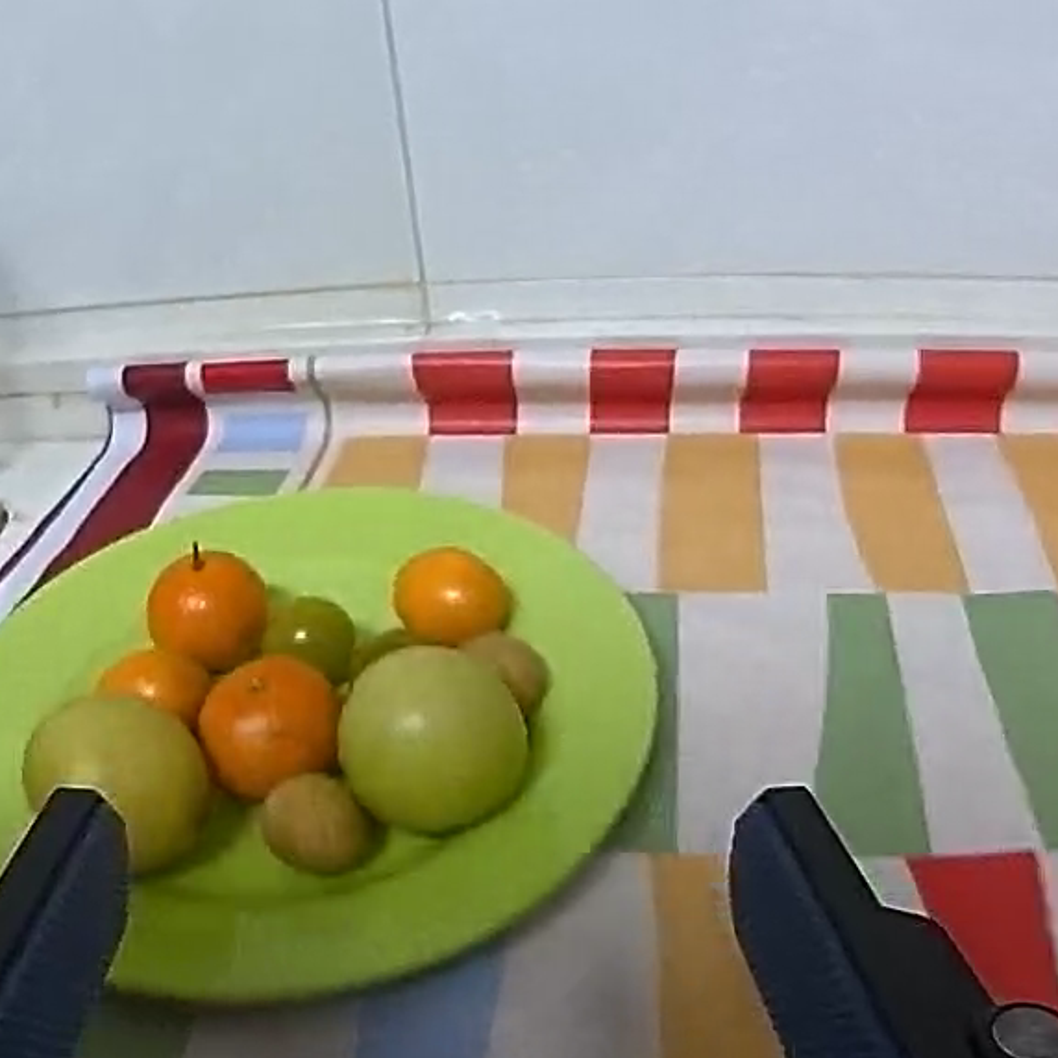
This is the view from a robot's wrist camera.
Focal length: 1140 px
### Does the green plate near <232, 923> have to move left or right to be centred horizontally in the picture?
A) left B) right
B

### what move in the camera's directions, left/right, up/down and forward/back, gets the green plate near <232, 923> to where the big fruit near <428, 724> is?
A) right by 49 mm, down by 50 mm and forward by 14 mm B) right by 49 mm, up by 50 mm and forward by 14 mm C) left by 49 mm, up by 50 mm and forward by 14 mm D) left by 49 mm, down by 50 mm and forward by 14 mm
B

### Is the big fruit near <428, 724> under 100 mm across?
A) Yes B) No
A

